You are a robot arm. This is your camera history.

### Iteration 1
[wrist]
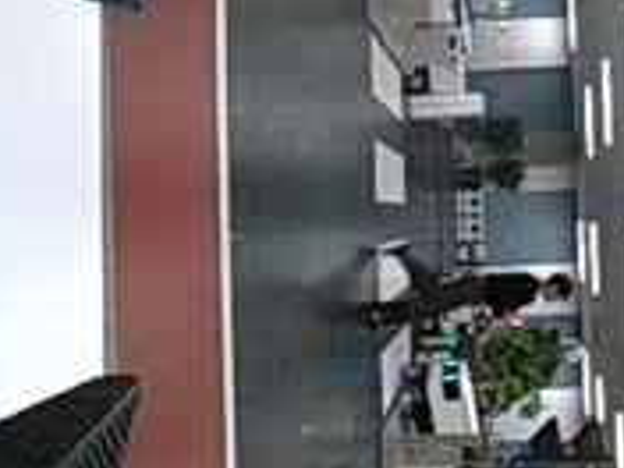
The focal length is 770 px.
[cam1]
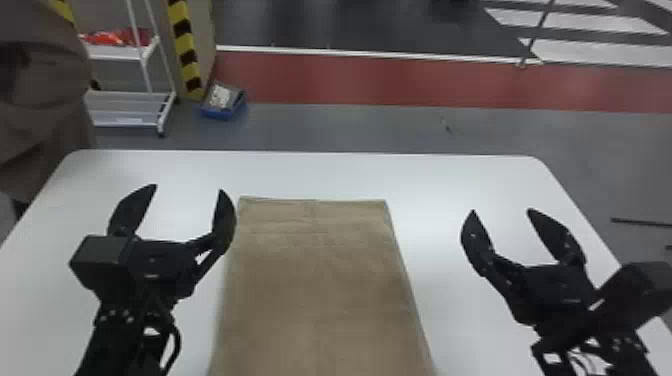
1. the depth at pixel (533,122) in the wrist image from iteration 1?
Looks like 13.28 m.

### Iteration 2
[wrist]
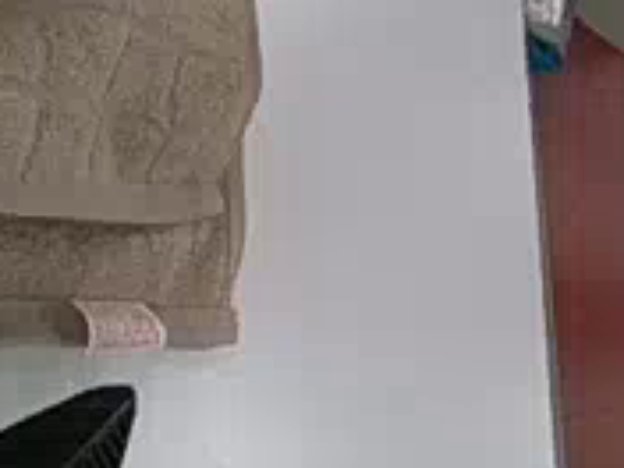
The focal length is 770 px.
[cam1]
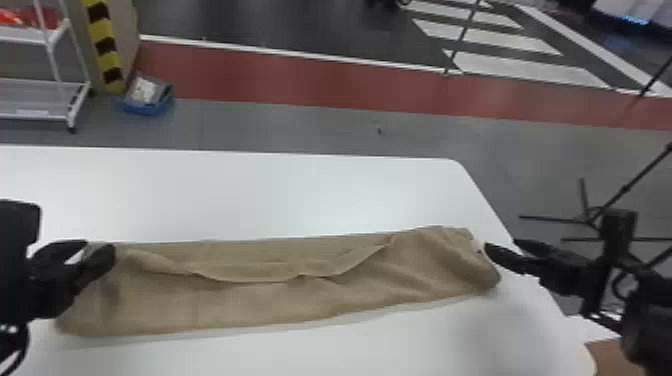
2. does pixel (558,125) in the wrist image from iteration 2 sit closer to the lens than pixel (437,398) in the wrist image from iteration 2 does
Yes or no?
no
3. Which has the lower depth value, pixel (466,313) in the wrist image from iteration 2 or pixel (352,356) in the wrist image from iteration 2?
The nearer one is pixel (352,356) in the wrist image from iteration 2.
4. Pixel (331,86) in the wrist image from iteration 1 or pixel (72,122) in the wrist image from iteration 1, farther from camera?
That would be pixel (331,86) in the wrist image from iteration 1.
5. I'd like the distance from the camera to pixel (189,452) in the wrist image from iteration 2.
I'd estimate 0.30 m.
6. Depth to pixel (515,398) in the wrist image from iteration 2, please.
It's 0.46 m away.
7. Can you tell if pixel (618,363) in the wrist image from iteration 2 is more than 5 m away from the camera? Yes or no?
no
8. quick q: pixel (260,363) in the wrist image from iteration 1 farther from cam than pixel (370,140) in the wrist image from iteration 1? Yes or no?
no
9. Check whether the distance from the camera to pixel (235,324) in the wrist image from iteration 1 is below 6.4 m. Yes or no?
yes
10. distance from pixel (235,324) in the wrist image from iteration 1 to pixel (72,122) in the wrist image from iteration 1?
It comes to 2.87 m.
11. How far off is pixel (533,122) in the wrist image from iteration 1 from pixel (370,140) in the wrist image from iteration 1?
That's roughly 7.59 m.
